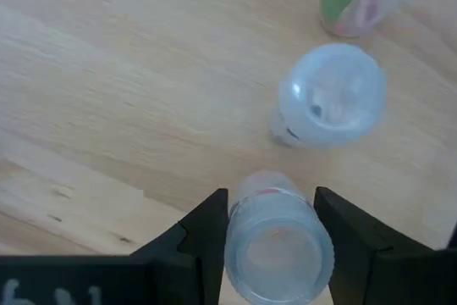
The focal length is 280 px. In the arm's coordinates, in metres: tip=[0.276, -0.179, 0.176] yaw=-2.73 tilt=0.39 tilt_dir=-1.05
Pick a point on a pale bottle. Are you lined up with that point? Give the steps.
Pale bottle: at (279, 249)
Going straight down, the gripper lands at: (267, 200)
Gap right in the picture ~ 0.002 m
Gap up in the picture ~ -0.010 m
Picture right, in the arm's axes = (cos(yaw), sin(yaw)) = (cos(-2.73), sin(-2.73)) = (-0.916, -0.400)
Picture up, in the arm's axes = (-sin(yaw), cos(yaw)) = (0.400, -0.916)
Move = gap right * picture right + gap up * picture up = 0.002 * (-0.916, -0.400) + (-0.010) * (0.400, -0.916) = (-0.006, 0.008) m
Goal = tip + move = (0.276, -0.179) + (-0.006, 0.008) = (0.270, -0.171) m
Distance to move = sqrt((-0.006)**2 + 0.008**2) = 0.010 m
Lined up (within 0.02 m)? 0.010 < 0.02, so yes
